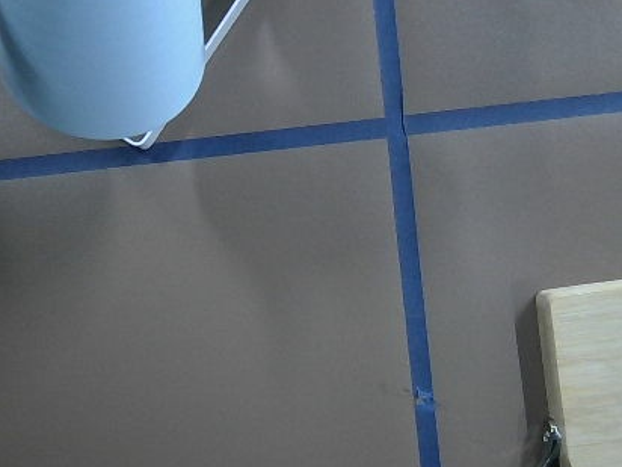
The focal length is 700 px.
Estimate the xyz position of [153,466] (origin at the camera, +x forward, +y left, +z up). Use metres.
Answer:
(0.343, 0.079, -0.116)

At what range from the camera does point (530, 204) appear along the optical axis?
35.0 centimetres

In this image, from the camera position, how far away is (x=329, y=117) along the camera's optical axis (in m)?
0.35

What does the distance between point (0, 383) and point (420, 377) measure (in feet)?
0.69

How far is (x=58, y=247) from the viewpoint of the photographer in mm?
345

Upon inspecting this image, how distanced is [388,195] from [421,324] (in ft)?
0.21

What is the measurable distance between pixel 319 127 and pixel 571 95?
0.12m

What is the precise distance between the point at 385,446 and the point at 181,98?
0.649 ft

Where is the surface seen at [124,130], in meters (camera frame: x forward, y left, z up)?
(0.245, 0.065, 0.036)

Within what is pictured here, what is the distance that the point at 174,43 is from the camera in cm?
23.0

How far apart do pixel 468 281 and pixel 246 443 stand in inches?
5.36

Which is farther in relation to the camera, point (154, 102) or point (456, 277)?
point (456, 277)

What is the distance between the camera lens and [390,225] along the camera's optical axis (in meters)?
0.35

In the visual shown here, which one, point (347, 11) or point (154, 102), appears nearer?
point (154, 102)

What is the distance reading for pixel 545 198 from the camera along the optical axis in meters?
0.35

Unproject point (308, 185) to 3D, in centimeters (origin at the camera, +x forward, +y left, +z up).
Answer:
(34.8, 0.1, 2.4)

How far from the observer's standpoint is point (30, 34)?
8.48 inches

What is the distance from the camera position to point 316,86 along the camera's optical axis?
1.148 ft

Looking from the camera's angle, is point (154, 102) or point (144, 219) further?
point (144, 219)

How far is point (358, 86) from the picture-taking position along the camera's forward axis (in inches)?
13.79

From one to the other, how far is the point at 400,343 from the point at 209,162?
0.13 metres
